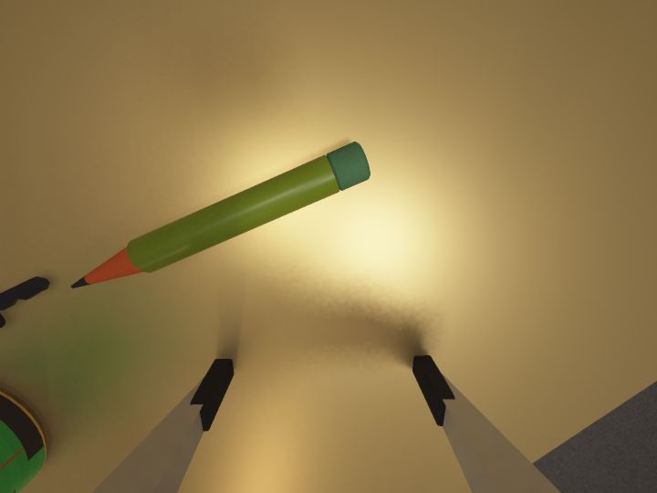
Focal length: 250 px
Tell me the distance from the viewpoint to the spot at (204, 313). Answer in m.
The camera is 0.119 m from the spot at (204, 313).
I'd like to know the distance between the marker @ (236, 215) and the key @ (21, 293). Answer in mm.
I get 109 mm.
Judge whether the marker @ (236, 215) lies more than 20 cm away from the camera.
nope
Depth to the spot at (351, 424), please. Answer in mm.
Approximately 138 mm.
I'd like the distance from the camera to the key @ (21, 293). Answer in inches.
It's about 4.4 in away.
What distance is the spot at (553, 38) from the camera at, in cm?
Roughly 9.6 cm.
